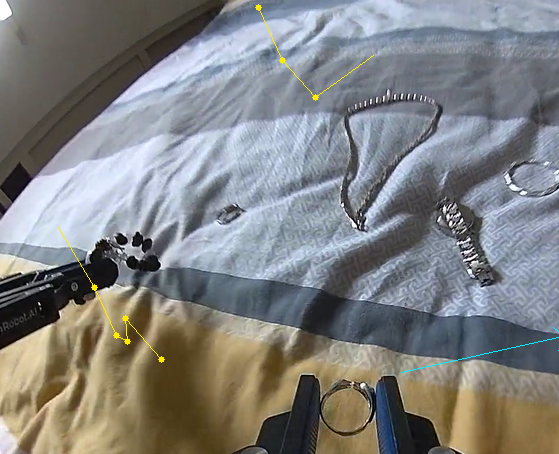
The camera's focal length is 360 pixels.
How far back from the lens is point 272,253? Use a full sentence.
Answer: Along the camera's viewing axis, point 272,253 is 231 mm out.
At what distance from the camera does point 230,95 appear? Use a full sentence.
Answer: Seen from the camera, point 230,95 lies at a depth of 487 mm.
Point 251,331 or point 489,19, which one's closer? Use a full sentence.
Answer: Point 489,19 and point 251,331 differ in depth, and the closer of them is point 251,331.
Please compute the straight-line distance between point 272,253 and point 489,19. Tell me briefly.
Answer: Straight-line distance, point 272,253 to point 489,19: 507 mm.
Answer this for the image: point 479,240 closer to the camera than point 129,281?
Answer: yes
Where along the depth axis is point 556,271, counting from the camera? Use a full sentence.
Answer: Point 556,271 lies at roughly 148 mm from the camera.
